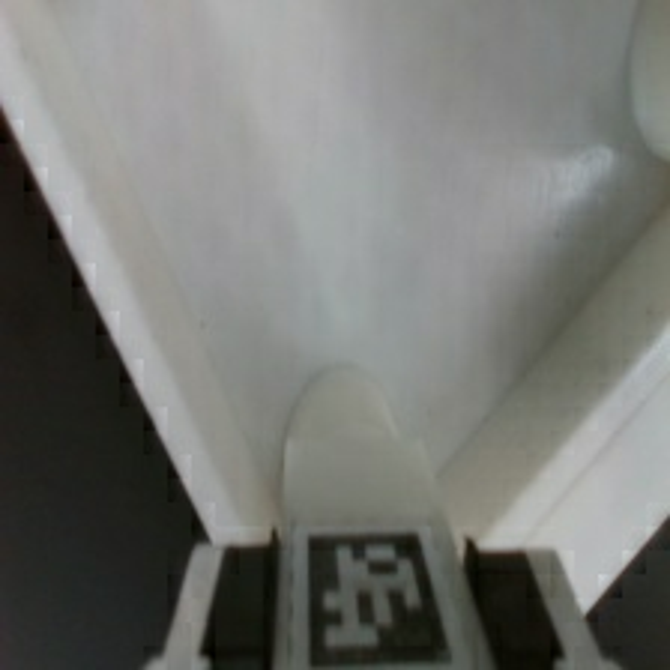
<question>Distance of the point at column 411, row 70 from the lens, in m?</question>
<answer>About 0.121 m.</answer>
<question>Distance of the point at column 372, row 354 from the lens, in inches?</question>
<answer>About 5.1 in.</answer>
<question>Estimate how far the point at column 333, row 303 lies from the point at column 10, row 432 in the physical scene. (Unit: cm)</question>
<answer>About 8.6 cm.</answer>
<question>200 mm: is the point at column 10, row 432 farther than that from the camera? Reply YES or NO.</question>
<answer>NO.</answer>
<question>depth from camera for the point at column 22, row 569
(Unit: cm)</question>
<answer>About 12.9 cm.</answer>
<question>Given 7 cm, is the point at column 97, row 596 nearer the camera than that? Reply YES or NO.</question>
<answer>NO.</answer>
